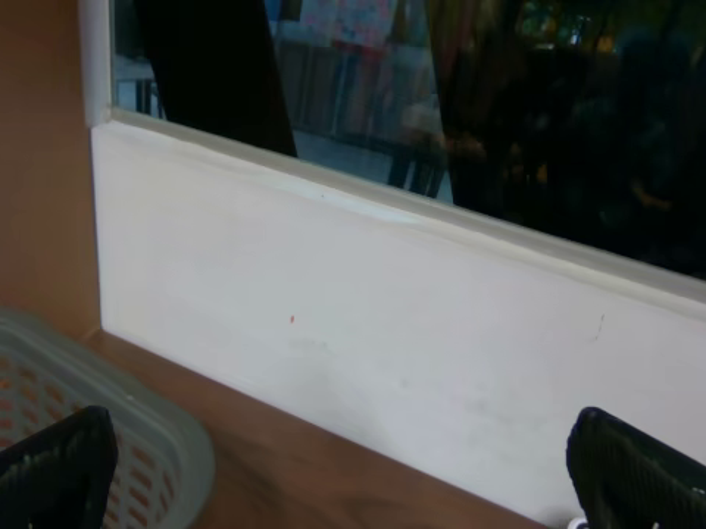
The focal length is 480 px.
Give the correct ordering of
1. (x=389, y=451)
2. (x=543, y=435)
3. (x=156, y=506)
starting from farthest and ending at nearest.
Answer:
(x=389, y=451)
(x=543, y=435)
(x=156, y=506)

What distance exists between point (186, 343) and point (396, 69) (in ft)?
1.724

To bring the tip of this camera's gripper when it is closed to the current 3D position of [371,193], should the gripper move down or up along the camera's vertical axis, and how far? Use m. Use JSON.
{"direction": "up", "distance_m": 0.122}

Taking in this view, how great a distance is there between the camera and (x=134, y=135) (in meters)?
0.660

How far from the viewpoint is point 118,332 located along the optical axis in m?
0.818

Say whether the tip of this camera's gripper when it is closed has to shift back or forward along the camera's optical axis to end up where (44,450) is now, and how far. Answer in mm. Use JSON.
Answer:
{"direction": "back", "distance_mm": 22}

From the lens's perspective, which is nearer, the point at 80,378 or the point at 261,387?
the point at 80,378

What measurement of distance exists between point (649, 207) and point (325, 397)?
1.584 ft

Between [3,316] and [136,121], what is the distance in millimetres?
379

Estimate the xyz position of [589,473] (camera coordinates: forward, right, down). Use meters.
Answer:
(0.089, 0.044, 0.039)

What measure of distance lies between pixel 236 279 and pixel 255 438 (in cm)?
23.3

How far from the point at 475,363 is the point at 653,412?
0.662 ft

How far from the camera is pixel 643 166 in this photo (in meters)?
0.509

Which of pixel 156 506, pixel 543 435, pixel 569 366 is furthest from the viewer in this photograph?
pixel 543 435

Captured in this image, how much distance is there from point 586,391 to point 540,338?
0.084m

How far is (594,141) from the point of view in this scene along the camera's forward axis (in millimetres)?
514

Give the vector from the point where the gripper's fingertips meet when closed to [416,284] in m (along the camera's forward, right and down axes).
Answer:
(0.498, 0.082, -0.009)

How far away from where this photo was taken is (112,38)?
65.0cm

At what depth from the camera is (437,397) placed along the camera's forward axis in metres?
0.644

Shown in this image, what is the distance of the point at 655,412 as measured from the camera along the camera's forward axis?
55.0 centimetres

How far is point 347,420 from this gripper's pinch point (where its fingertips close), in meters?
0.649

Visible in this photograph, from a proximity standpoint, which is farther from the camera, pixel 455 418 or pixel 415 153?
pixel 455 418

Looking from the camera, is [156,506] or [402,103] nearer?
[156,506]

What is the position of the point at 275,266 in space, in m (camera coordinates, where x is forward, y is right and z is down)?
(0.654, -0.107, 0.003)

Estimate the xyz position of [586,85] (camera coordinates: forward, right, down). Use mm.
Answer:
(497, 240, -184)

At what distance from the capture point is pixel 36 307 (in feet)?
2.225

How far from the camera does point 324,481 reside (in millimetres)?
651
